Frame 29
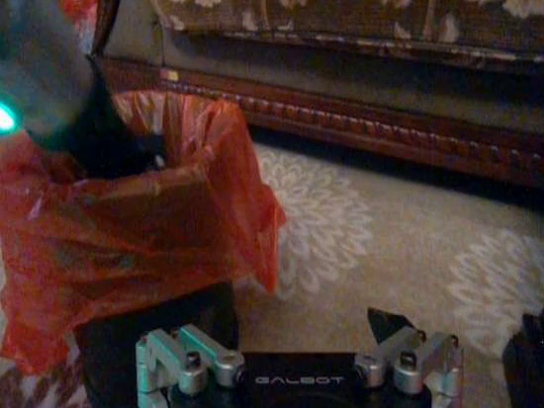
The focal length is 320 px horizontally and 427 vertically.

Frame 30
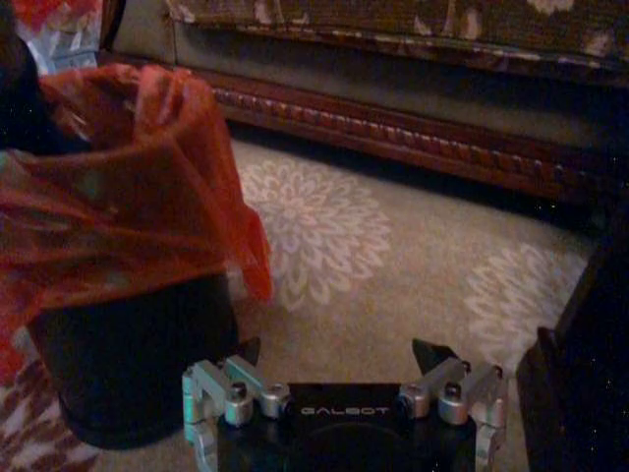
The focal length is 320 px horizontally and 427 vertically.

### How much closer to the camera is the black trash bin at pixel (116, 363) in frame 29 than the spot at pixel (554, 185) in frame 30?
29.3 cm.

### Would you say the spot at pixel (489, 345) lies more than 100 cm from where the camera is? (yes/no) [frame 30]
No.

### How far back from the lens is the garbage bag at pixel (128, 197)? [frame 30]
26.0 cm.

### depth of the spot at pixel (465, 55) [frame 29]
57.9 cm.

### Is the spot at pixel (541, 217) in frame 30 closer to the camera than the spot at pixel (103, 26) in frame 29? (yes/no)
Yes.

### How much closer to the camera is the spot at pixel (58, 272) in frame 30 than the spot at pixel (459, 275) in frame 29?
35.4 cm.

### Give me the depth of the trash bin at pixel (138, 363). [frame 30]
32.9 cm.

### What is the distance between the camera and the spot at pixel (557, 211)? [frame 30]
78.1 cm.

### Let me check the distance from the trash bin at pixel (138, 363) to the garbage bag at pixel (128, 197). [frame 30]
14.3 cm.

